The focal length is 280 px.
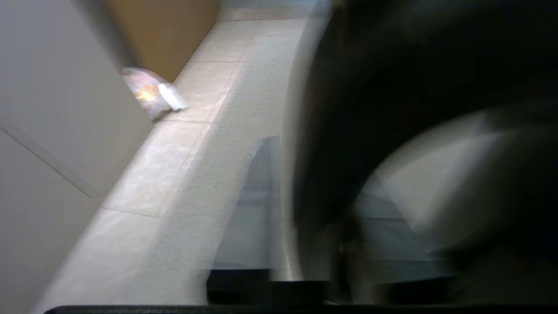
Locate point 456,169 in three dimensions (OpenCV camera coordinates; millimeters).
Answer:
(172, 8, 275)

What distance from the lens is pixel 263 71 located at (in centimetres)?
42.2

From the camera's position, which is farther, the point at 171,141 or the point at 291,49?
the point at 171,141

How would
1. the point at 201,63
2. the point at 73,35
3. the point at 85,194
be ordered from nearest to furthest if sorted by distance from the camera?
the point at 73,35
the point at 85,194
the point at 201,63

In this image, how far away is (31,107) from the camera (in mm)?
1004

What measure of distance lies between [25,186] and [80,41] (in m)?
0.568

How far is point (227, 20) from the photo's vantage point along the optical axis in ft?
7.522

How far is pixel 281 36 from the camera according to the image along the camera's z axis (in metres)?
0.481

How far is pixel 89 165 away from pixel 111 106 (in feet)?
0.951

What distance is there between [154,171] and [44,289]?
0.645 metres

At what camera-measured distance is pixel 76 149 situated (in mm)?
1179

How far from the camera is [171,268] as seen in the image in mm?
254

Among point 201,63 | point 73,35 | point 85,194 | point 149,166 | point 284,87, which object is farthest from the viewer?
point 201,63

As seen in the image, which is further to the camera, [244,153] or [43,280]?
[43,280]

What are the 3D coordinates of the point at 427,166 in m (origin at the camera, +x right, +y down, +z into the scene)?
(0.147, 0.006, 0.281)

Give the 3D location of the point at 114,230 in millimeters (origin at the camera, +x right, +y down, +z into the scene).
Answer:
(-748, 312, 1279)

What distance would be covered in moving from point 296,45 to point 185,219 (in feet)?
1.056

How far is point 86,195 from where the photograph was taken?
1246mm

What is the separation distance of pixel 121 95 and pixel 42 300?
934 millimetres

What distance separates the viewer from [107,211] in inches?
53.18

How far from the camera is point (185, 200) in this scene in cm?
29.8

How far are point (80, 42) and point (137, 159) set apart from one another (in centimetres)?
65.0

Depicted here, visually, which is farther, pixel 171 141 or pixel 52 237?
pixel 171 141
